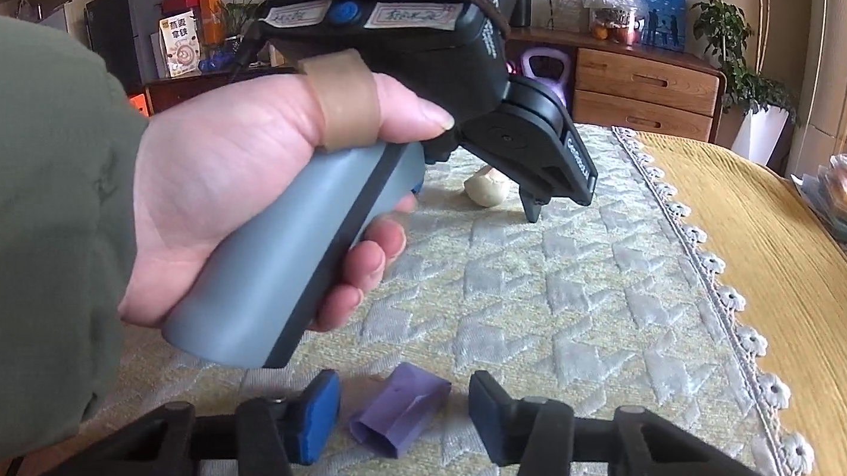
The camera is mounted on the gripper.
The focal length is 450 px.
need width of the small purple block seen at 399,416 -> 2.0 centimeters
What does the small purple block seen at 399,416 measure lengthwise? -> 3.7 centimeters
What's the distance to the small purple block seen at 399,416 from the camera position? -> 14.6 centimeters
